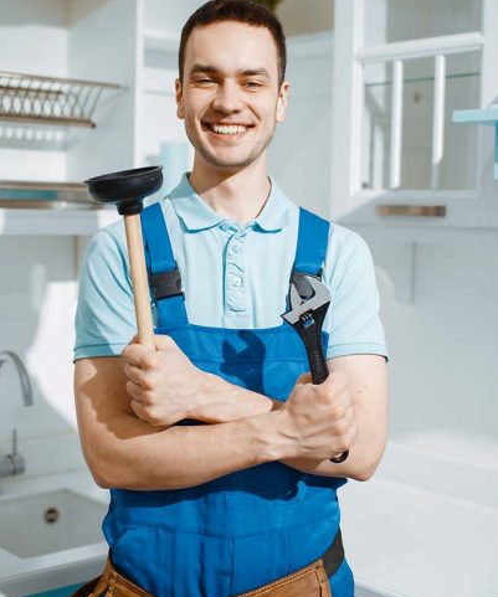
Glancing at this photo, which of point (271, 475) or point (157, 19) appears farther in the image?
point (157, 19)

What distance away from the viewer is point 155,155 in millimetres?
2651

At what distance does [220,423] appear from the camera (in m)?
1.36

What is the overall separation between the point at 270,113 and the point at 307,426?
464 mm

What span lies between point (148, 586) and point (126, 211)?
0.55 metres

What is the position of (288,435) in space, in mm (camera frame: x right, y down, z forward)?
(52, 180, 1319)

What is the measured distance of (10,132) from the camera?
2472 millimetres

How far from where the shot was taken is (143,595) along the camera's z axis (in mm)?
1433

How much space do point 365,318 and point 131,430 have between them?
0.38 m

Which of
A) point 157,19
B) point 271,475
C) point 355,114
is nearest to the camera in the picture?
point 271,475

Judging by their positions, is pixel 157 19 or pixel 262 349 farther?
pixel 157 19

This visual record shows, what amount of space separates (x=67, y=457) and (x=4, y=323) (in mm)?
399

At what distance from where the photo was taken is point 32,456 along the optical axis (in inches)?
101

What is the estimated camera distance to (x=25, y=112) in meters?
2.51

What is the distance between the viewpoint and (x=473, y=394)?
2.43 meters

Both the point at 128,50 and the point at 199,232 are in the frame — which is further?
the point at 128,50

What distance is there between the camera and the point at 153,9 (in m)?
2.64

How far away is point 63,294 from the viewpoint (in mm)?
2643

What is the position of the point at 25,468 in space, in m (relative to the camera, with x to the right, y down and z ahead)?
(-0.57, 0.44, 2.55)

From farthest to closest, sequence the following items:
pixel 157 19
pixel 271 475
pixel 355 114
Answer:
1. pixel 157 19
2. pixel 355 114
3. pixel 271 475

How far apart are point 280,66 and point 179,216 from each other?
272mm

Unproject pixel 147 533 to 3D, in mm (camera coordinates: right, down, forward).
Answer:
(-145, 335, 1429)

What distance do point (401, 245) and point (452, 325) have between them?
240mm
